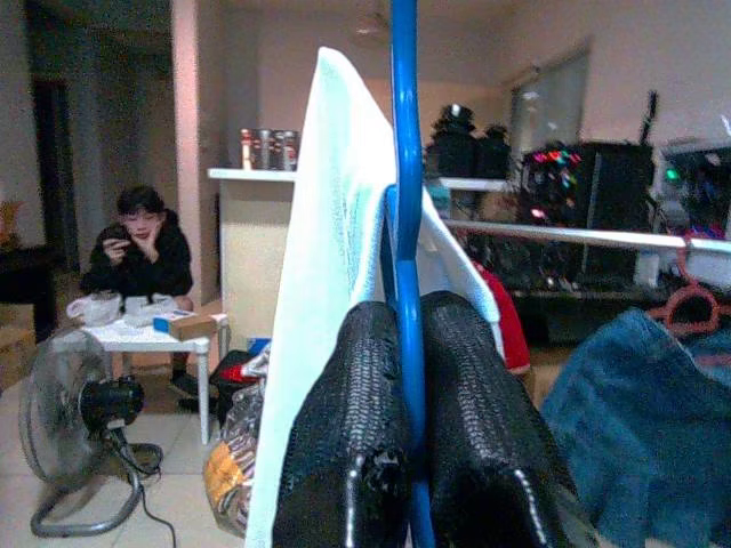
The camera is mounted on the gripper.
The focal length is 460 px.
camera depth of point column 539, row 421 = 6.3 cm
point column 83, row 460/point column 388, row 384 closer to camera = Point column 388, row 384
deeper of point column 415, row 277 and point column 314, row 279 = Point column 314, row 279
